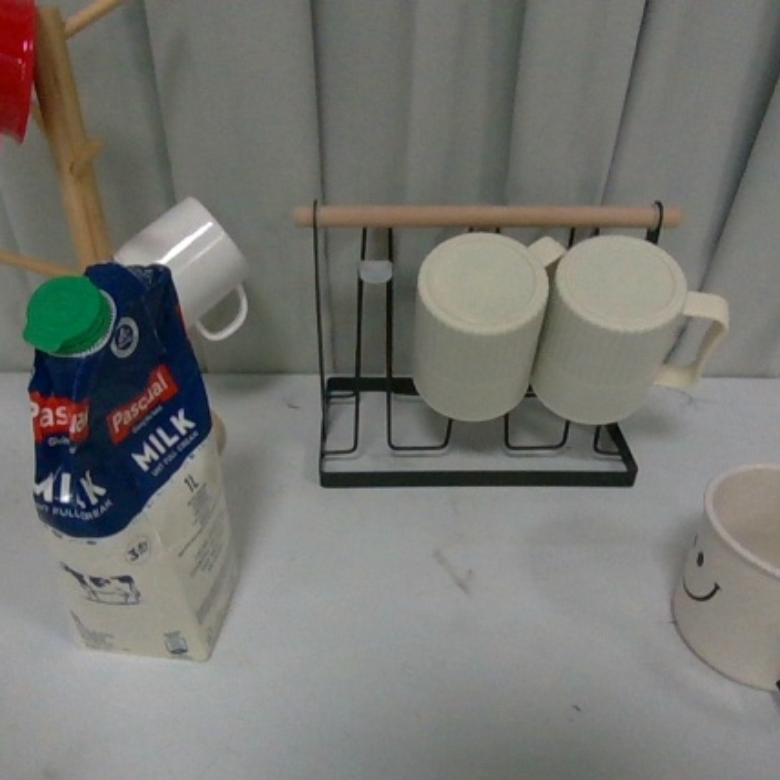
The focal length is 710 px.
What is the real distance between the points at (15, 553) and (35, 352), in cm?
21.9
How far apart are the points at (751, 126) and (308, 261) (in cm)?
32.5
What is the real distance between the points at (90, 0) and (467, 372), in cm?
29.5
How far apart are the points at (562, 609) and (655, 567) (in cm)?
8.1
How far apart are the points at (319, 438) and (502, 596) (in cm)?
18.3
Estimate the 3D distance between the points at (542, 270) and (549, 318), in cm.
2.8
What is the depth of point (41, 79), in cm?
38.0
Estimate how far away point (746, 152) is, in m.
0.50
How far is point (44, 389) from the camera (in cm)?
29.0
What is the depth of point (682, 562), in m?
0.40
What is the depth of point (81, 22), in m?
0.39
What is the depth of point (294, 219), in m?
0.48
